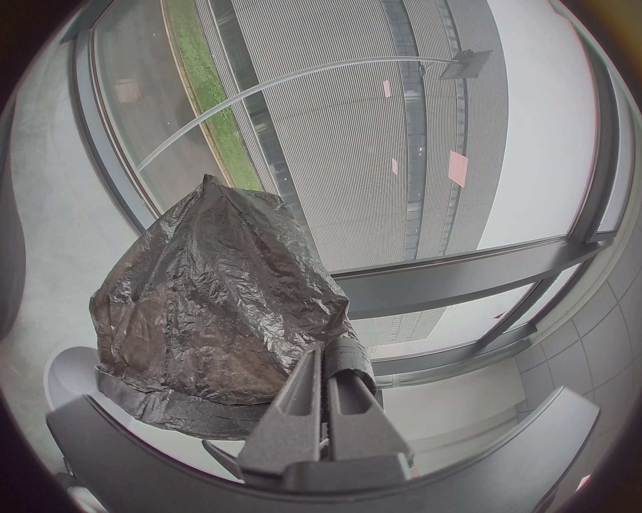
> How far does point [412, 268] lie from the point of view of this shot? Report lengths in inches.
23.9 inches.
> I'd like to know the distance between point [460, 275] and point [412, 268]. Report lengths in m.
0.199 metres.
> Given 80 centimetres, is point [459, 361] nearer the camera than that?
Nope.
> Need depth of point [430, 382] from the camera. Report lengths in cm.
175.3 centimetres.
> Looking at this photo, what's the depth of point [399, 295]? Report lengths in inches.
21.5 inches.
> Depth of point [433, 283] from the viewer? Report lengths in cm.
55.2 centimetres.
